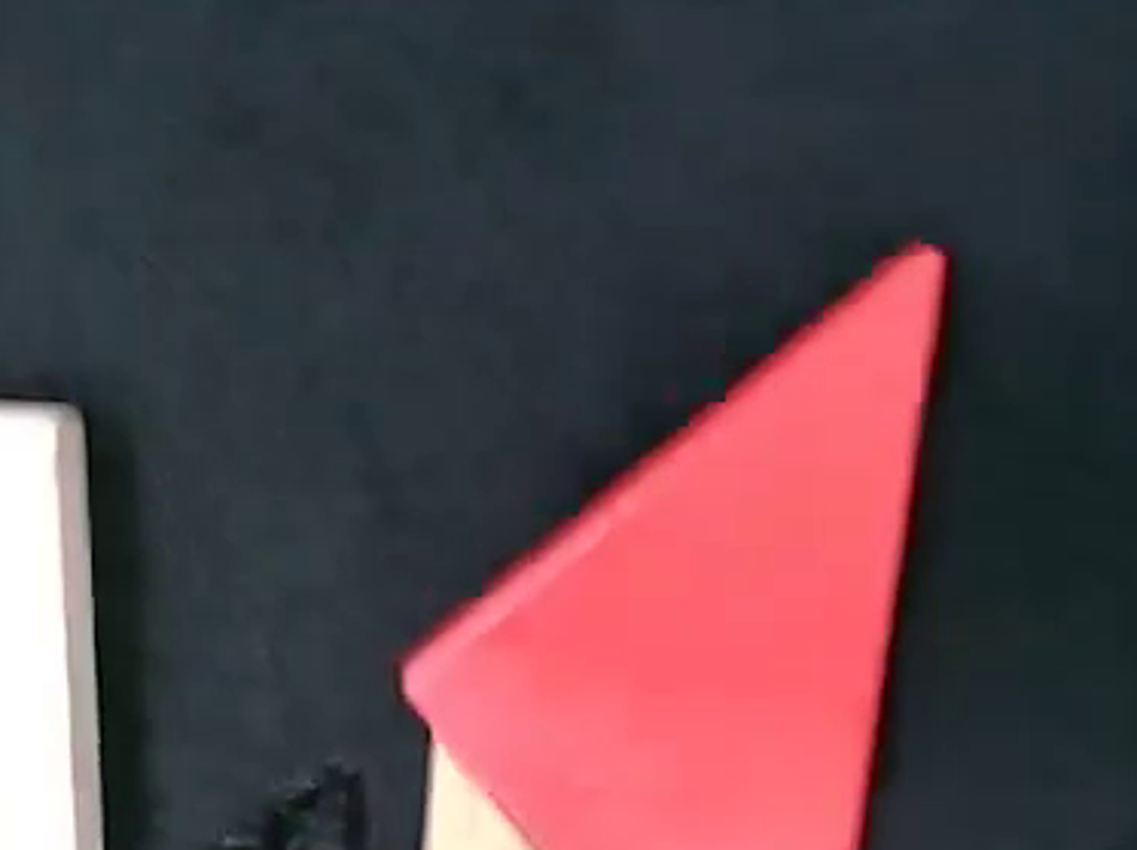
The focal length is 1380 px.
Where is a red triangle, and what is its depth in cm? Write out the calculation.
Position in the image: (727, 677)
Endpoints: (439, 632), (876, 698)
Apparent span = √((876 - 439)² + (698 - 632)²) = 442 px
Physical span ≈ 4.4 cm
Depth = focal length × physical span / apparent span = 1380 × 4.4 / 442 = 13.7 cm
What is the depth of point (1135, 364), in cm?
13.9
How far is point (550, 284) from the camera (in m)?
0.140
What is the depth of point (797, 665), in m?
0.138
